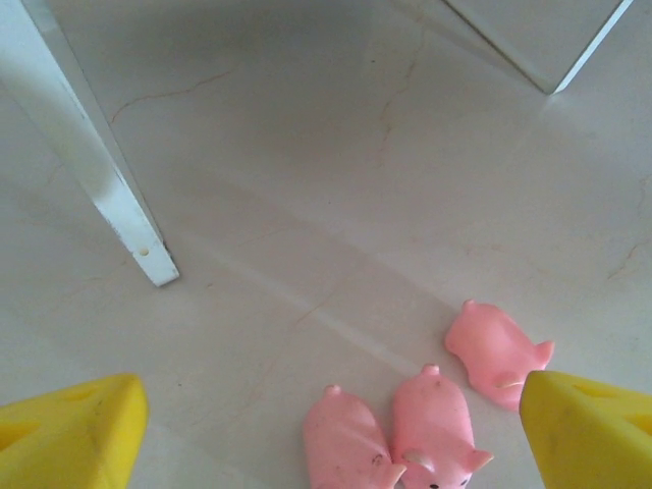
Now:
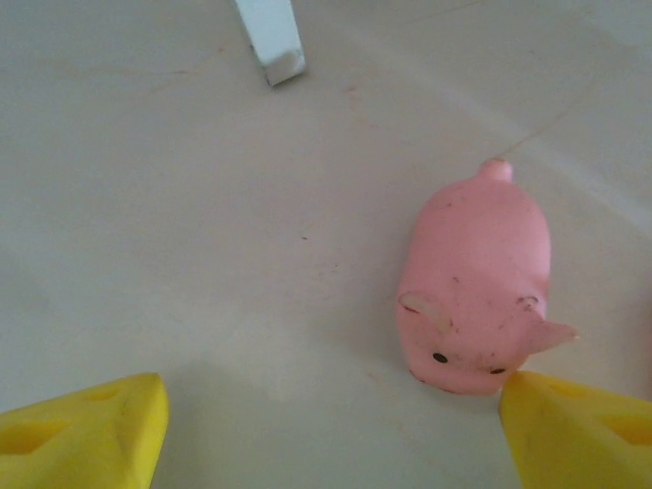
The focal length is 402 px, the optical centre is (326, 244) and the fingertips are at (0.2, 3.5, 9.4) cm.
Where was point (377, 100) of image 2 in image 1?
[226, 291]
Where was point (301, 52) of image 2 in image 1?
[175, 270]
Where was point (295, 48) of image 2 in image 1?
[171, 270]
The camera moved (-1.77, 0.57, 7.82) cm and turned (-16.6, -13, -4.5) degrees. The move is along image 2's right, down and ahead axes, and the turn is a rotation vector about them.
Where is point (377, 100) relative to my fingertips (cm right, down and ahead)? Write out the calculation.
In image 1: (226, 291)
Lens distortion: small
With the camera's turn undone = (226, 291) rotated by (16.6, 13, 4.5) degrees = (320, 169)
Disparity in y = 169 - 100 = 69 px
Pixels from centre = 169 - 244 = -75 px
Depth = (focal length * move down - pixels from centre * move ahead) / disparity = (402 * 0.57 - (-75) * 7.82) / 69 = (229.14 - (-586.5)) / 69 = 815.64 / 69 = 11.8 cm
Right of the camera = (x - centre x) * depth / focal length = (377 - 326) * 11.8 / 402 = 1.5 cm
Down from the camera = (y - centre y) * depth / focal length = (100 - 244) * 11.8 / 402 = -4.2 cm
From the fingertips = (right, down, depth) - fingertips = (1.5, -4.2, 11.8) - (0.2, 3.5, 9.4) = (1.3, -7.7, 2.4) cm
Between the fingers? no
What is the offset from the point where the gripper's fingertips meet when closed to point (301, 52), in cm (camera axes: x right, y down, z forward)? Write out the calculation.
In image 1: (175, 270)
Lens distortion: small
With the camera's turn undone = (175, 270) rotated by (16.6, 13, 4.5) degrees = (273, 145)
Disparity in y = 145 - 52 = 93 px
Pixels from centre = 145 - 244 = -99 px
Depth = (focal length * move down - pixels from centre * move ahead) / disparity = (402 * 0.57 - (-99) * 7.82) / 93 = (229.14 - (-774.18)) / 93 = 1003.32 / 93 = 10.8 cm
Right of the camera = (x - centre x) * depth / focal length = (301 - 326) * 10.8 / 402 = -0.7 cm
Down from the camera = (y - centre y) * depth / focal length = (52 - 244) * 10.8 / 402 = -5.2 cm
From the fingertips = (right, down, depth) - fingertips = (-0.7, -5.2, 10.8) - (0.2, 3.5, 9.4) = (-0.9, -8.7, 1.4) cm
Between the fingers? no
